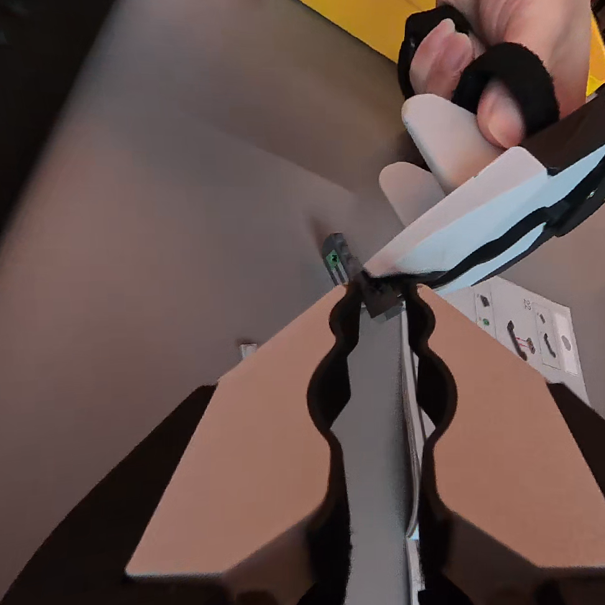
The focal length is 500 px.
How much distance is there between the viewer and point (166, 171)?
273 mm

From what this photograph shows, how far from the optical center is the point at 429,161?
0.167 metres

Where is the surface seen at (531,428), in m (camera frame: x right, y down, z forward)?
(0.039, 0.021, 0.078)

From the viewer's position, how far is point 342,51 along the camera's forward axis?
406 millimetres

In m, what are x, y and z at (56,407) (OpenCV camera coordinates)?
(-0.087, 0.039, 0.200)

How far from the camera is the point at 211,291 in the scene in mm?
251

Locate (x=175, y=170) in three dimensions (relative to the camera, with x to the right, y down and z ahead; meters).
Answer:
(-0.061, -0.067, 0.276)

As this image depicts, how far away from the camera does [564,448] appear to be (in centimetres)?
7.3

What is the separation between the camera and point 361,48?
42.2cm

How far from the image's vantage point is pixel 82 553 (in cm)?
7.0

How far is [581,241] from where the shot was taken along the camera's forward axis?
0.459m

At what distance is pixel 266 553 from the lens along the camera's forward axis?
6.6 centimetres
